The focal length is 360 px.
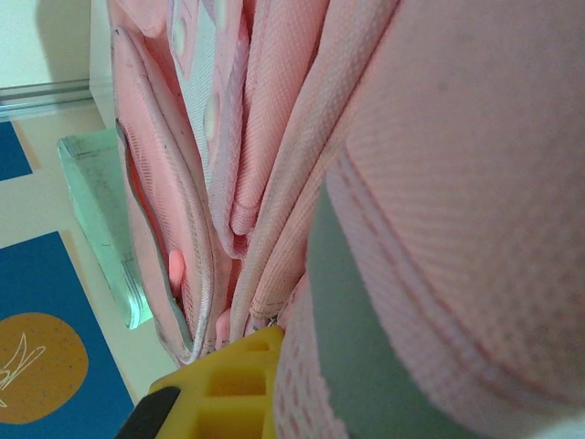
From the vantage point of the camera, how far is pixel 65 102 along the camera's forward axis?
26.11 inches

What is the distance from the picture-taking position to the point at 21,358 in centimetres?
55.0

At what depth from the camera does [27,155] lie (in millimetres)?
621

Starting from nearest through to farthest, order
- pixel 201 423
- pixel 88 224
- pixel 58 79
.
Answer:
1. pixel 201 423
2. pixel 88 224
3. pixel 58 79

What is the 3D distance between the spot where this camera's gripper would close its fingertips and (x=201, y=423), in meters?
0.039

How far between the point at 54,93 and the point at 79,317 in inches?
15.87

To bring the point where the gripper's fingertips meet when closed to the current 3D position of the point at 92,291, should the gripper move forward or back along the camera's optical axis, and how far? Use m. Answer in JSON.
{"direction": "forward", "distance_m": 0.523}

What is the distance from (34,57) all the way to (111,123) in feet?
0.486

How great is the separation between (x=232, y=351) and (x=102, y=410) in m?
0.647

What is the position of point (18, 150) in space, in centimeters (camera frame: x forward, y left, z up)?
(61.5, 47.1, 12.0)

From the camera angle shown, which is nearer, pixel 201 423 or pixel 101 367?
pixel 201 423

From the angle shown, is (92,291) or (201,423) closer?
(201,423)

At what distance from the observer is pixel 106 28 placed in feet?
1.493

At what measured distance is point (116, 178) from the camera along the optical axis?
1.509ft

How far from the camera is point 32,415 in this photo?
53.9 cm

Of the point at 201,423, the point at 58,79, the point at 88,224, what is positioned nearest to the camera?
the point at 201,423

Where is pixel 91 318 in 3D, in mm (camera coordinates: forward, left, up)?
(606, 338, -169)

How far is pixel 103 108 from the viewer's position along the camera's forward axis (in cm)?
60.3

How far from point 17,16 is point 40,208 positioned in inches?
11.55

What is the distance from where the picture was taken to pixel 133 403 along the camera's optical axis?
1.979 ft

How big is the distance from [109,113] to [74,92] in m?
0.140

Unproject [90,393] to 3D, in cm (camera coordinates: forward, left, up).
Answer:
(57.9, 32.5, -28.3)

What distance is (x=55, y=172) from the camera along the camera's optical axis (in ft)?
2.083

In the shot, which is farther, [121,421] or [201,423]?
[121,421]

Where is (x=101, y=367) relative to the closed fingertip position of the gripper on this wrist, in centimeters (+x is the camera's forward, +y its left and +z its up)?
(50.1, 31.7, -21.3)

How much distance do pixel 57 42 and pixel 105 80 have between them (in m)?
0.106

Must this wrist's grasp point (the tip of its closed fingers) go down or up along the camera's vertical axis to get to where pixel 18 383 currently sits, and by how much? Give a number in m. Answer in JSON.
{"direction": "down", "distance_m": 0.216}
